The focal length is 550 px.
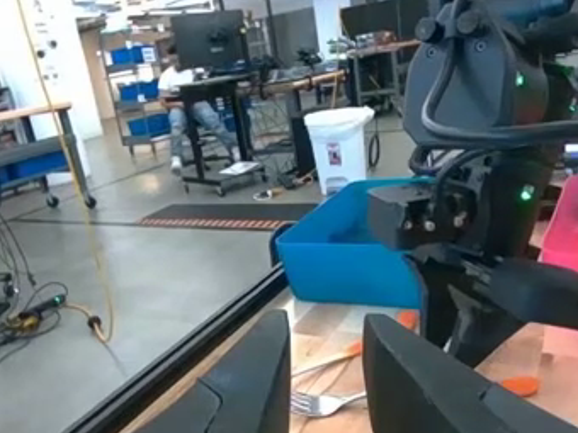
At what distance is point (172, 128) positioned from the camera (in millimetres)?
5149

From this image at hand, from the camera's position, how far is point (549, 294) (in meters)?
0.292

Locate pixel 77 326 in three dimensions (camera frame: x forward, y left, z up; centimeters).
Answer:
(271.5, 106.5, -55.6)

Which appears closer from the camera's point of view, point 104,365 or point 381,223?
point 381,223

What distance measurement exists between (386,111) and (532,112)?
5.716m

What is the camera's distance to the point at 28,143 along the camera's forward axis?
5.031 metres

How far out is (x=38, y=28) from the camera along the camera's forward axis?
17.284 feet

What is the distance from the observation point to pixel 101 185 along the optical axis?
5.687 meters

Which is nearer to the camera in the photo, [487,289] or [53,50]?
[487,289]

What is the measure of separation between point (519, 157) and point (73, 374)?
2.307 metres

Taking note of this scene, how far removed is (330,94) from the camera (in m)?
5.590

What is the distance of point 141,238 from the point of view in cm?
396.2

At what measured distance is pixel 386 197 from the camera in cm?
35.3

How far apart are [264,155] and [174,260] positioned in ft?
7.099

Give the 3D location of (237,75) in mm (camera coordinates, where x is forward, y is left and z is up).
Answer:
(4817, 454, 1218)

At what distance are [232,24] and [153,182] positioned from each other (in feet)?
5.875

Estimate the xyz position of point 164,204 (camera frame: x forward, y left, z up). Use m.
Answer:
(4.790, 1.093, 0.101)

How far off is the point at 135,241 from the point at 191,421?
398.6 centimetres

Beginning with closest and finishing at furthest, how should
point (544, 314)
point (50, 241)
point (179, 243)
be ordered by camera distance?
point (544, 314) < point (179, 243) < point (50, 241)

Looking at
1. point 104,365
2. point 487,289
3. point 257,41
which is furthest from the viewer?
point 257,41

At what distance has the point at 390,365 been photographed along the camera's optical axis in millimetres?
90

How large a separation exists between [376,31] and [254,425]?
19.188 feet

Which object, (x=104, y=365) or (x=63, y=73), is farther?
(x=63, y=73)
